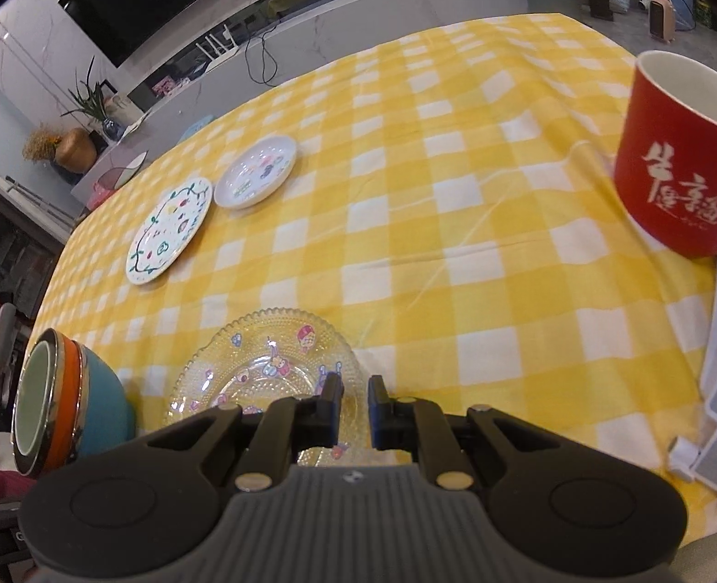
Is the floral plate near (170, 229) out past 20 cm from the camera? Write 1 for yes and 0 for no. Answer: 1
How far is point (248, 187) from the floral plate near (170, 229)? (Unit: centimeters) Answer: 11.6
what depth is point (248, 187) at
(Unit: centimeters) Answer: 32.7
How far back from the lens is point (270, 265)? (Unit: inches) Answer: 10.2
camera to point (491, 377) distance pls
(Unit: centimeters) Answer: 15.7
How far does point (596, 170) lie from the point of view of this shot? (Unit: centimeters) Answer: 17.5
